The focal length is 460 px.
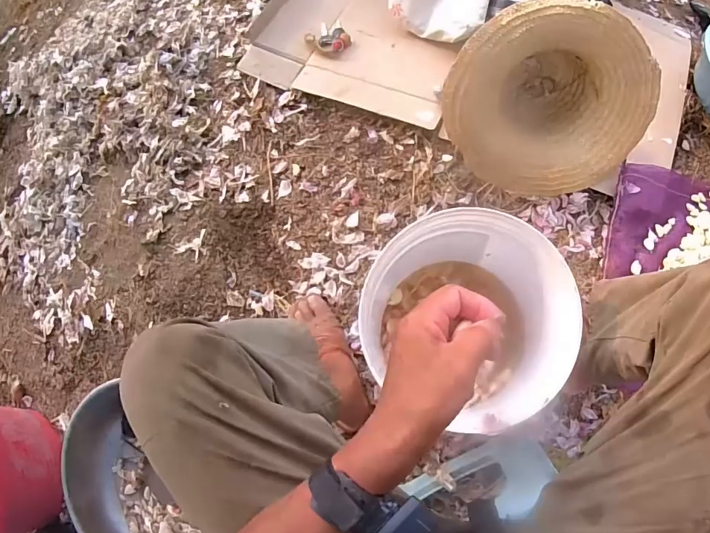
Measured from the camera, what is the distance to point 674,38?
0.881 metres

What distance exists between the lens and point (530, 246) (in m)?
0.558

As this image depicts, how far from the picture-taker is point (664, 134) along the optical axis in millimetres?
825

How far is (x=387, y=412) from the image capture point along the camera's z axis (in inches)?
11.96

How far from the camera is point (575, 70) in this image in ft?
2.519

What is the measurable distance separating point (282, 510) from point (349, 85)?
2.852 feet

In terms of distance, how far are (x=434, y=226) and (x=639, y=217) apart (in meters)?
0.539

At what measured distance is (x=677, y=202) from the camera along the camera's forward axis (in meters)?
0.808

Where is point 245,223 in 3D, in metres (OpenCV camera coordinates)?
(-0.229, -0.088, 0.923)

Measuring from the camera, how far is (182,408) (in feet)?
1.063

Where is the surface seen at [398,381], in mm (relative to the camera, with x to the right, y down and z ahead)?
(29, 80, 316)

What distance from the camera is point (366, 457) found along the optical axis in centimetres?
29.3

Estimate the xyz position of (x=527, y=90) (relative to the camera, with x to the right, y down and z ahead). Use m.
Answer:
(0.325, -0.366, 0.842)

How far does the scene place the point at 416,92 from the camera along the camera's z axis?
942 mm
